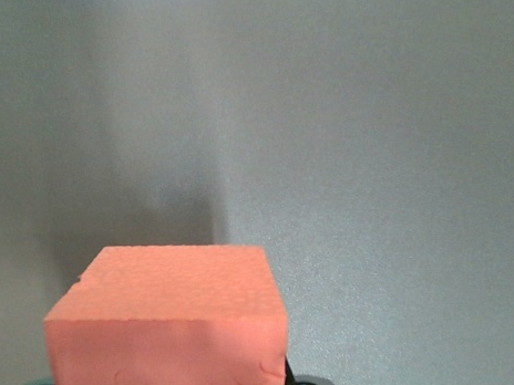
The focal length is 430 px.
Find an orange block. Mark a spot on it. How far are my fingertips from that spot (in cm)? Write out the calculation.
Where the fingertips would meet: pixel (183, 350), depth ~ 16.4 cm
Orange block: pixel (168, 335), depth ~ 10.7 cm
Ahead = object depth - fingertip depth = 10.7 - 16.4 = -5.7 cm
Right of the fingertips ~ 0.0 cm
Down from the fingertips ~ -2.4 cm
Total distance = sqrt(ahead**2 + right**2 + down**2) = sqrt((-5.7)**2 + 0.0**2 + (-2.4)**2) = 6.2 cm
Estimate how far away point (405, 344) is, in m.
0.218
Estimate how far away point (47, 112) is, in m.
0.203
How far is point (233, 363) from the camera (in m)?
0.109
